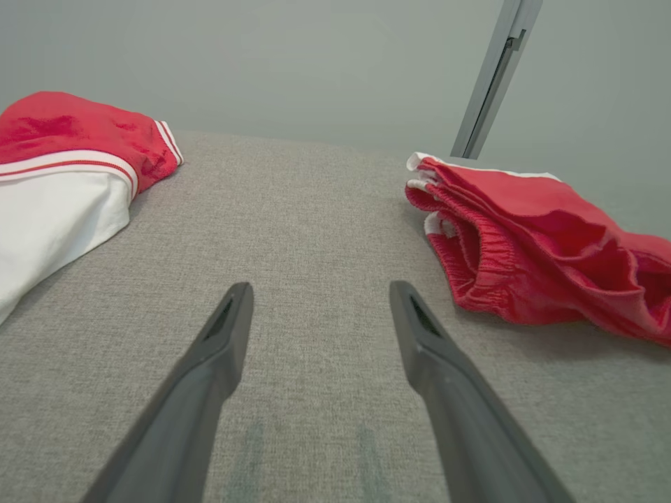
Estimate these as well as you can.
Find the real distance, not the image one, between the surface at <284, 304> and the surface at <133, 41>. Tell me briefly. Best guess: 641 mm.
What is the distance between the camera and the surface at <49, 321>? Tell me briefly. I'd estimate 168 mm.
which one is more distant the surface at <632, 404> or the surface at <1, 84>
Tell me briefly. Farther: the surface at <1, 84>
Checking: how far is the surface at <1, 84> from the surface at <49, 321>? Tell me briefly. The distance is about 736 mm.
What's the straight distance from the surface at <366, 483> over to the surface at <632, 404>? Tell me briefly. Roughly 149 mm in a straight line.
